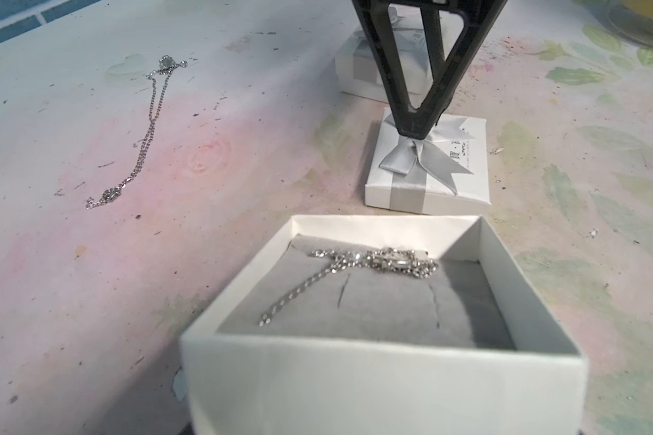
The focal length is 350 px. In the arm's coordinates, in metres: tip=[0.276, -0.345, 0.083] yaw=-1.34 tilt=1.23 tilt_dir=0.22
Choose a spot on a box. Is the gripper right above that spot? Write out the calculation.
Box: at (259, 417)
Where the gripper would land: (374, 429)
Offset right in the image ~ -0.022 m
Offset up in the image ~ -0.015 m (measured in the arm's xy plane; from this camera angle, the point appears above the landing spot)
Image right, in the arm's axes = (cos(yaw), sin(yaw)) = (cos(-1.34), sin(-1.34)) = (0.229, -0.973)
Image up, in the arm's axes = (-sin(yaw), cos(yaw)) = (0.973, 0.229)
Move = offset right * image right + offset up * image up = -0.022 * (0.229, -0.973) + (-0.015) * (0.973, 0.229) = (-0.020, 0.018) m
Goal = tip + move = (0.276, -0.345) + (-0.020, 0.018) = (0.256, -0.327) m
Distance to move = sqrt((-0.020)**2 + 0.018**2) = 0.027 m
Lined up (within 0.02 m)? 0.027 >= 0.02, so no
